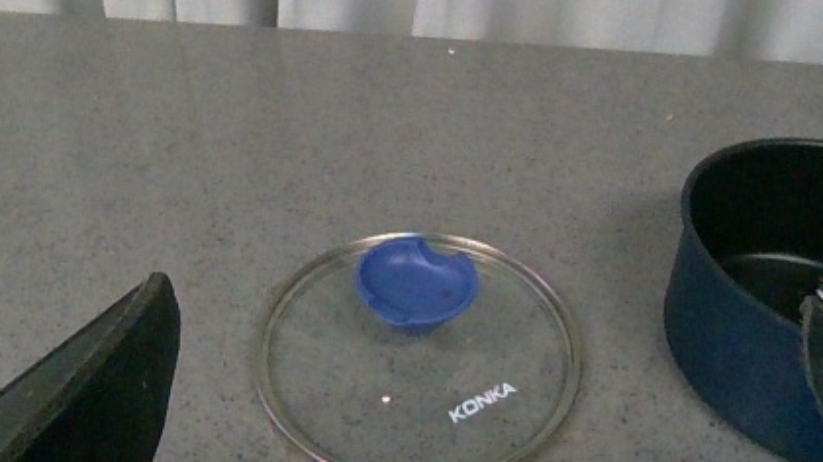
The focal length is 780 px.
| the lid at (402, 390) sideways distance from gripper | 0.013 m left. |
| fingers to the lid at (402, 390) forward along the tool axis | 0.197 m. |
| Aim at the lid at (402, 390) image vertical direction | Down. |
